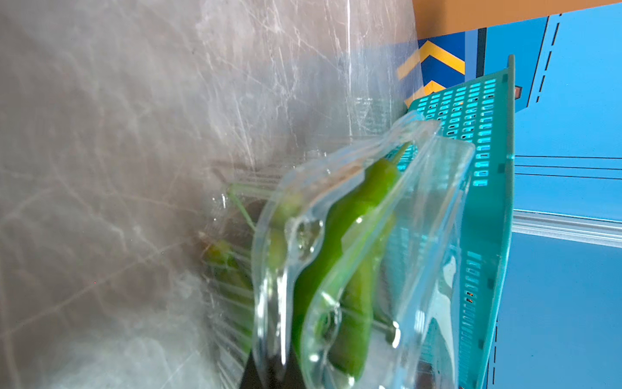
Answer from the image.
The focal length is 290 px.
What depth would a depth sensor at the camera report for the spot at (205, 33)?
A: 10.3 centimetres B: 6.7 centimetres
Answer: A: 10.3 centimetres
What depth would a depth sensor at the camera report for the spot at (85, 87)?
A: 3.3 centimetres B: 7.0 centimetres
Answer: B: 7.0 centimetres
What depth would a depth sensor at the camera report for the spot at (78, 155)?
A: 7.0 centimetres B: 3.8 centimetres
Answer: A: 7.0 centimetres
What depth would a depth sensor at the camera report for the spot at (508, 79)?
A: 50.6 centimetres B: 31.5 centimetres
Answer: B: 31.5 centimetres
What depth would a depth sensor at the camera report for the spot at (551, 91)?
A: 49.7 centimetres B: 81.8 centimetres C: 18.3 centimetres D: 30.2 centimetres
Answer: A: 49.7 centimetres
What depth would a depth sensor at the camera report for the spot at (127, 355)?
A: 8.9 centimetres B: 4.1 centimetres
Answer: A: 8.9 centimetres
